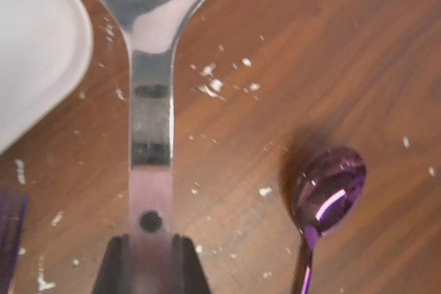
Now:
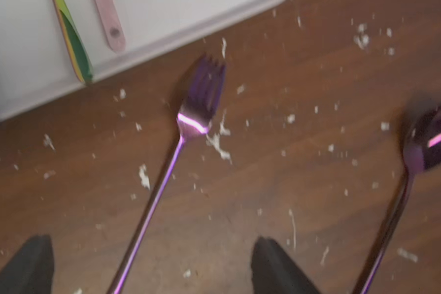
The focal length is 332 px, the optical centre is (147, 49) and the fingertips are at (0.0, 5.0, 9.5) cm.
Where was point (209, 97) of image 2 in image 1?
out of view
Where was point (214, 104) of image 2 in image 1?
[4, 271]
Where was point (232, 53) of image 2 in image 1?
[33, 174]
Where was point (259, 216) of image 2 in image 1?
out of view
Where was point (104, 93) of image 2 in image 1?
out of view
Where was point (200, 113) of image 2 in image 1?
out of view
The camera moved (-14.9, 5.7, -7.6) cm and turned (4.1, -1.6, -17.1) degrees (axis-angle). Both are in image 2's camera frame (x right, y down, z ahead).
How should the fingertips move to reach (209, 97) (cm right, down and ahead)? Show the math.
Match in image 1: out of view, so can't triangulate
Estimated depth ≈ 24.7 cm
Right of the camera ≈ 4.6 cm
Down from the camera ≈ 3.3 cm
Offset = (right, down, depth) - fingertips = (4.6, 3.3, 24.7) - (0.0, 5.0, 9.5) = (4.6, -1.7, 15.2) cm
Between the fingers? no
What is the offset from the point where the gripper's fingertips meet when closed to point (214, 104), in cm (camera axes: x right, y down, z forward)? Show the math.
Match in image 1: (4, 271)
Lens distortion: small
With the camera's turn undone = (4, 271) rotated by (-4.1, 1.6, 17.1) degrees = (-56, 250)
Shift in x = -56 - 214 = -270 px
Pixels from centre = -56 - 147 = -203 px
Depth = (focal length × move right - pixels from centre × move ahead) / shift = (332 × (-14.9) - (-203) × (-7.6)) / (-270) = (-4946.8 - 1542.8) / (-270) = -6489.6 / (-270) = 24.0 cm
Right of the camera ≈ 4.8 cm
Down from the camera ≈ 3.7 cm
Offset = (right, down, depth) - fingertips = (4.8, 3.7, 24.0) - (0.0, 5.0, 9.5) = (4.8, -1.3, 14.5) cm
Between the fingers? no
